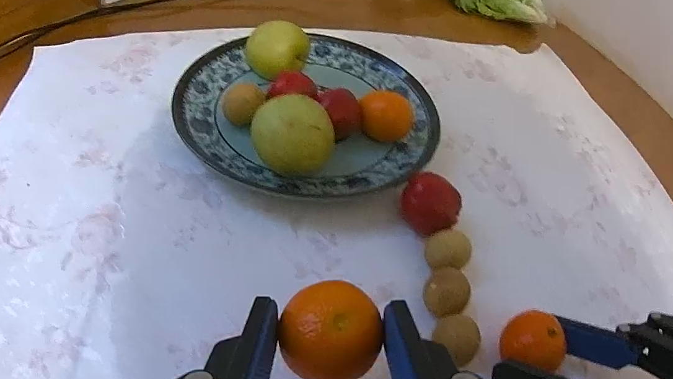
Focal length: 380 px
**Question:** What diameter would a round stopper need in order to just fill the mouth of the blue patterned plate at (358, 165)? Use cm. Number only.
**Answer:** 16.4

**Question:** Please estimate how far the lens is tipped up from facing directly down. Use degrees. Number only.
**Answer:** 42

